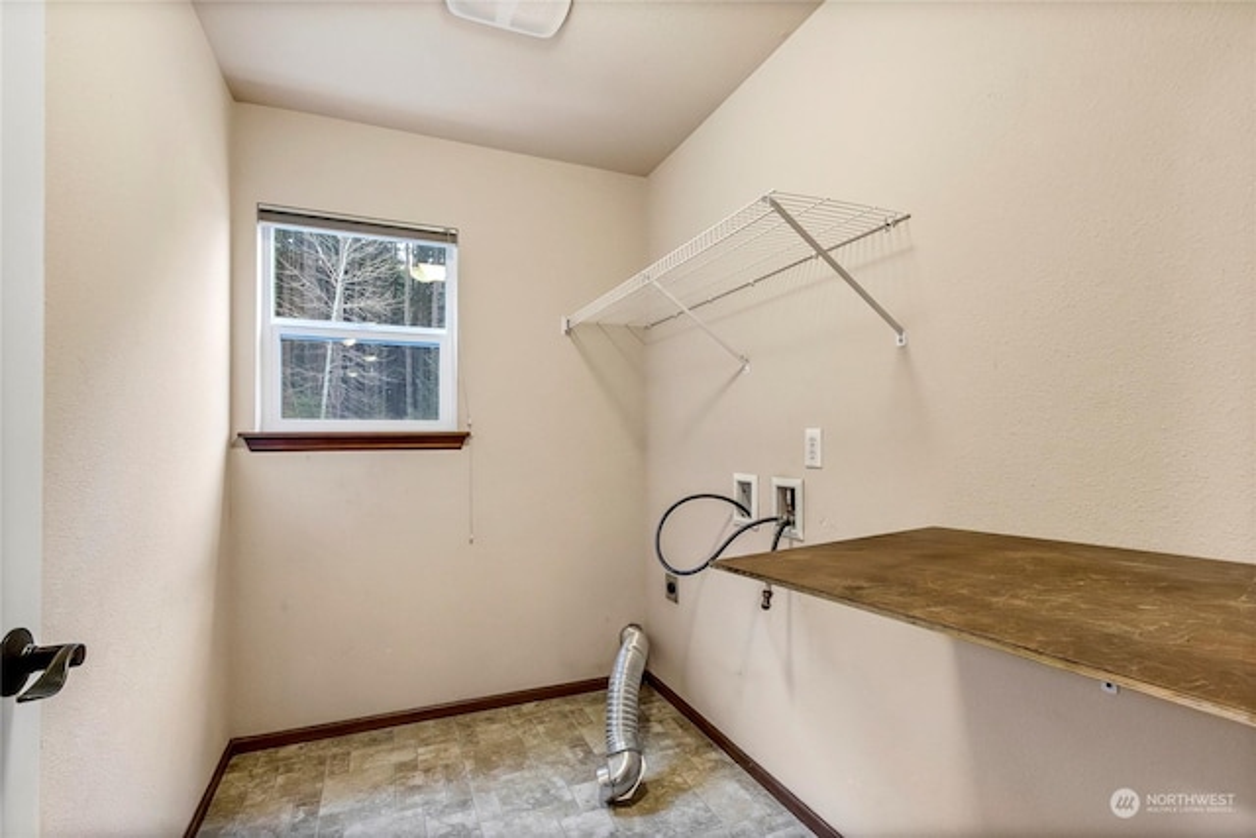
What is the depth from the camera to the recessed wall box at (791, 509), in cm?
174.5
